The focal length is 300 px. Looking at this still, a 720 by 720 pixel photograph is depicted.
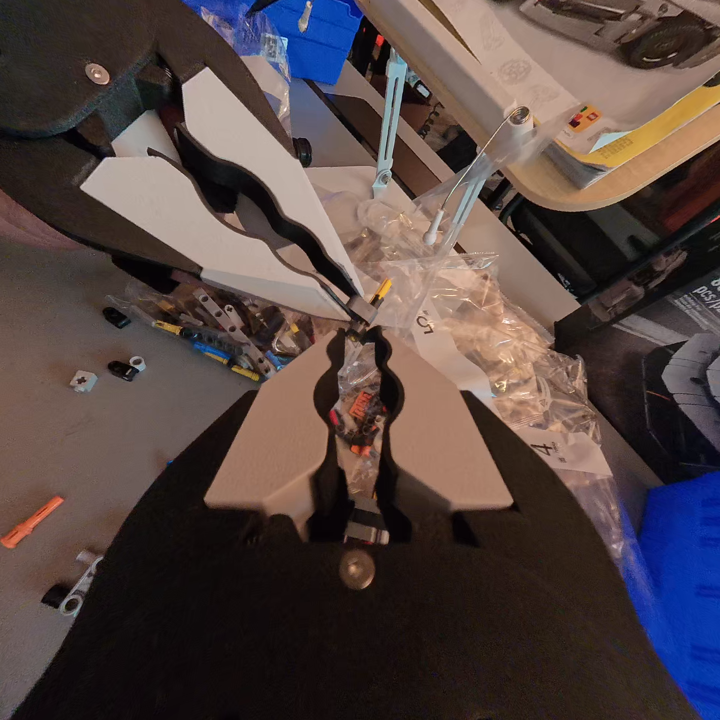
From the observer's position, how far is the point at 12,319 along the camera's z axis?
18.9 cm

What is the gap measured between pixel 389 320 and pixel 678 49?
23.2 cm

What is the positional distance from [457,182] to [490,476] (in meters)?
0.23

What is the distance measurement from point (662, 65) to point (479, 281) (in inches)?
7.08

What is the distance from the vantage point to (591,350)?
0.36 m

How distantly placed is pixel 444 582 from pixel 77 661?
2.13 inches

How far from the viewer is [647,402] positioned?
0.34 m

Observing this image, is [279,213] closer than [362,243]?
Yes

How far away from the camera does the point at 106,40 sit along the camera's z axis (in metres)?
0.10

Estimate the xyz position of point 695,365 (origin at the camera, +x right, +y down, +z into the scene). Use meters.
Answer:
(0.333, 0.006, 0.299)

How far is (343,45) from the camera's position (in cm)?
48.7

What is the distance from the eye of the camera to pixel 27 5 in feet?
0.28

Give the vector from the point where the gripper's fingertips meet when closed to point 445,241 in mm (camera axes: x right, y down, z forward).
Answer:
(91, -112, 171)

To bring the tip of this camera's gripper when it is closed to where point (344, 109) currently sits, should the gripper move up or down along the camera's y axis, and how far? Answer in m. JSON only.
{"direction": "up", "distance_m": 0.408}

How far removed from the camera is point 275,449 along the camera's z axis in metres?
0.07

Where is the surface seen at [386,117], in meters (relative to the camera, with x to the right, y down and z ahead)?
(0.030, -0.269, 0.335)

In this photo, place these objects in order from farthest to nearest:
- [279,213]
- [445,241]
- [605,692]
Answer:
[445,241] → [279,213] → [605,692]

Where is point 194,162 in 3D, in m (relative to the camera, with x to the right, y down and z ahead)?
(-0.065, -0.078, 0.119)

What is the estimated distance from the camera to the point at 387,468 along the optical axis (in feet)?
0.24

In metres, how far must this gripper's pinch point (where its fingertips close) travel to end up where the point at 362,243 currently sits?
0.20

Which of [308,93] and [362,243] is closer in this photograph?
[362,243]

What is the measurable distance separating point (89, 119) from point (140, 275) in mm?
51

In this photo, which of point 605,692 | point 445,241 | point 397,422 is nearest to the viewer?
point 605,692

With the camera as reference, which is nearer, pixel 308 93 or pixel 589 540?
pixel 589 540

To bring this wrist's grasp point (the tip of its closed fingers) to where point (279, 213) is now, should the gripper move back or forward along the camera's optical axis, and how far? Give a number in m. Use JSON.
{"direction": "back", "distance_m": 0.030}

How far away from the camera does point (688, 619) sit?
8.40 inches

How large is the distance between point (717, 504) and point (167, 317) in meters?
0.48
